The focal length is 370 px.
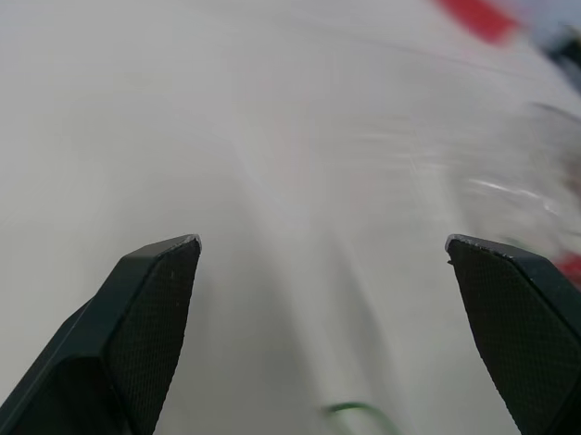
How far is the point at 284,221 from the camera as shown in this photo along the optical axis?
0.184 metres

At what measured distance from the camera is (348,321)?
6.75 inches

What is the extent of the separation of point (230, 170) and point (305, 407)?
0.112 metres

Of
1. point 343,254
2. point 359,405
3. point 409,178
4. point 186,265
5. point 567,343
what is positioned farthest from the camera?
point 409,178

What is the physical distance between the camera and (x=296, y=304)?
0.162m

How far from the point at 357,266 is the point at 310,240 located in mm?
29

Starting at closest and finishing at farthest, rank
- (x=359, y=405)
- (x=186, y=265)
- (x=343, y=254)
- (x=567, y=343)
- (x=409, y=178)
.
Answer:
(x=567, y=343) < (x=186, y=265) < (x=359, y=405) < (x=343, y=254) < (x=409, y=178)

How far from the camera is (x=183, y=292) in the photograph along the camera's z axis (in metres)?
0.088

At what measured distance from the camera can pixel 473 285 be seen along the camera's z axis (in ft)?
0.288

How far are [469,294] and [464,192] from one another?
0.223 m

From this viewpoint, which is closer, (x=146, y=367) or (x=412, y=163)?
(x=146, y=367)

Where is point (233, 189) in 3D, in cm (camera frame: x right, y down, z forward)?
(-2.8, -1.4, 17.8)

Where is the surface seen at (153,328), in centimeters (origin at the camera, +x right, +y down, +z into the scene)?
(-2.7, 2.1, 7.0)

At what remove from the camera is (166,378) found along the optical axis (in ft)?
0.251

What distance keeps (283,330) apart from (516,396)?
0.095 metres

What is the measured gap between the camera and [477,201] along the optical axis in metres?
0.292

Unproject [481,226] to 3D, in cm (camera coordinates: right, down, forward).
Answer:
(14.5, 0.7, 27.5)

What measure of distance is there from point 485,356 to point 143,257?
0.259 ft

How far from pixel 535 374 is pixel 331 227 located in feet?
0.447

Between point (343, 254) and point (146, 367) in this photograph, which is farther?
point (343, 254)

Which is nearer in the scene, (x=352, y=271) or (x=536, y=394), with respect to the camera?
(x=536, y=394)

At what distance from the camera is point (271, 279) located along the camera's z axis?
162mm

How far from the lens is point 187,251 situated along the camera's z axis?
9.1cm
